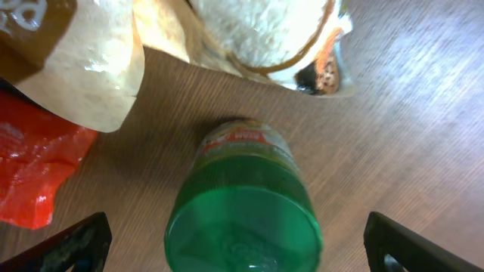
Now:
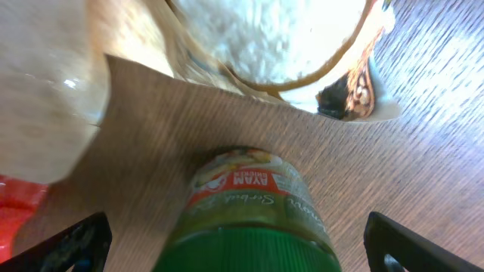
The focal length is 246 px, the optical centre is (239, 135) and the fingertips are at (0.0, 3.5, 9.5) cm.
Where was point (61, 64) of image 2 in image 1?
[113, 51]
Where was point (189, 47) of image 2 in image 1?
[204, 40]
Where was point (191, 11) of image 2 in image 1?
[207, 16]
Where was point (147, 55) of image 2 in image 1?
[171, 46]
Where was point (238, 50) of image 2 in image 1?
[240, 43]
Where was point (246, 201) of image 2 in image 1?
[244, 146]
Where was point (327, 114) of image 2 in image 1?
[303, 91]
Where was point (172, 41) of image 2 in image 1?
[191, 36]
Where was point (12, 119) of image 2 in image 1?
[79, 88]
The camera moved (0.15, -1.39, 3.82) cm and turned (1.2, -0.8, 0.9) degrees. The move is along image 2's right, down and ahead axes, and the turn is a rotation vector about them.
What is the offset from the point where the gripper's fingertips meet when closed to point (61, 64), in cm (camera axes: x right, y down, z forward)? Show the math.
In image 1: (113, 51)
Lens distortion: small
With the camera's turn undone = (113, 51) rotated by (-1.2, 0.8, -0.9) degrees = (117, 59)
Shift in x = 117 - 61 = 56 px
Pixels from centre = 117 - 239 = -122 px
Depth = (focal length × move right - pixels from centre × move ahead) / shift = (246 × 0.15 - (-122) × 3.82) / 56 = (36.9 - (-466.04)) / 56 = 502.94 / 56 = 9.0 cm
Right of the camera = (x - centre x) × depth / focal length = (61 - 239) × 9.0 / 246 = -6.5 cm
Down from the camera = (y - centre y) × depth / focal length = (64 - 135) × 9.0 / 246 = -2.6 cm
Offset = (right, down, depth) - fingertips = (-6.5, -2.6, 9.0) - (0.0, 3.5, 9.5) = (-6.5, -6.1, -0.5) cm
Would the fingertips close on that exact spot? no
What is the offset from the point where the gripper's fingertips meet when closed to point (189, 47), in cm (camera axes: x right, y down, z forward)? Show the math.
In image 1: (204, 40)
Lens distortion: small
With the camera's turn undone = (204, 40) rotated by (-1.2, 0.8, -0.9) degrees = (206, 47)
Shift in x = 206 - 189 = 17 px
Pixels from centre = 206 - 239 = -33 px
Depth = (focal length × move right - pixels from centre × move ahead) / shift = (246 × 0.15 - (-33) × 3.82) / 17 = (36.9 - (-126.06)) / 17 = 162.96 / 17 = 9.6 cm
Right of the camera = (x - centre x) × depth / focal length = (189 - 239) × 9.6 / 246 = -2.0 cm
Down from the camera = (y - centre y) × depth / focal length = (47 - 135) × 9.6 / 246 = -3.4 cm
Offset = (right, down, depth) - fingertips = (-2.0, -3.4, 9.6) - (0.0, 3.5, 9.5) = (-2.0, -6.9, 0.1) cm
Would the fingertips close on that exact spot? no
